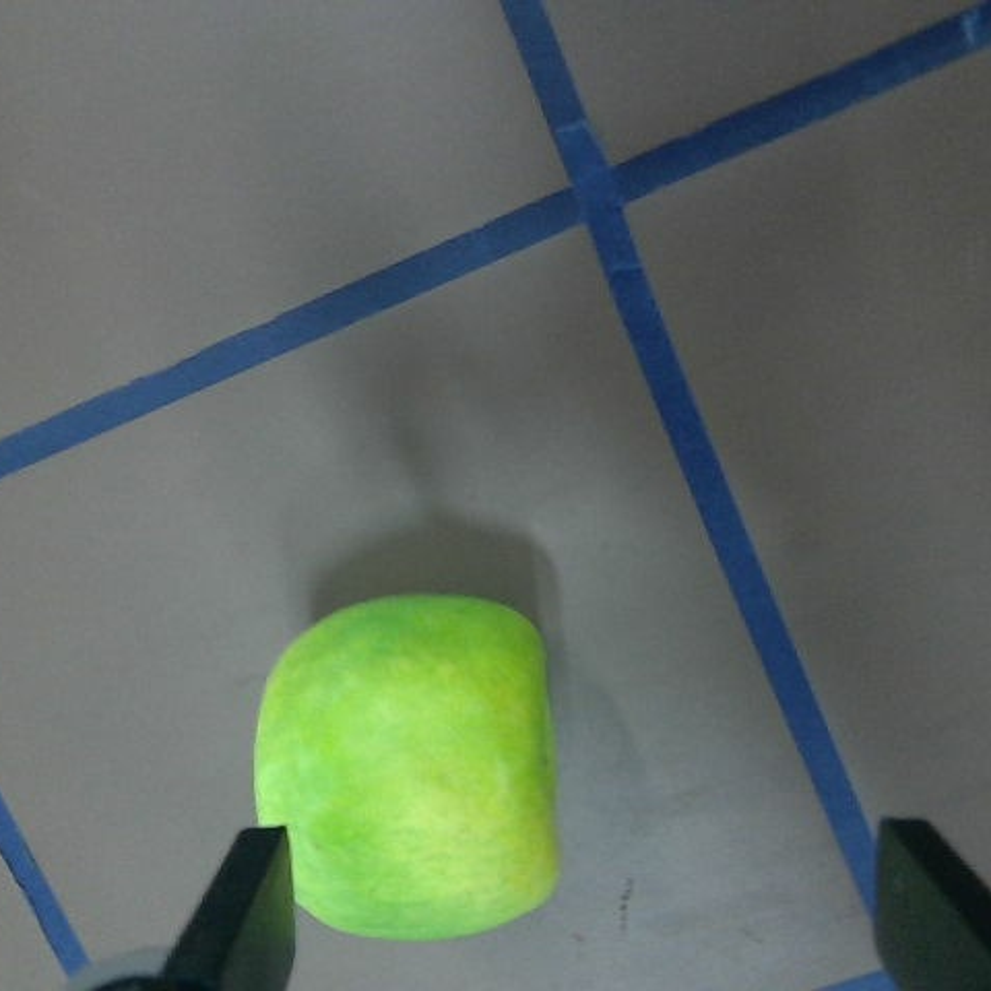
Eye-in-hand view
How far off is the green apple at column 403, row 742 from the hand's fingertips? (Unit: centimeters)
approximately 5.7 cm
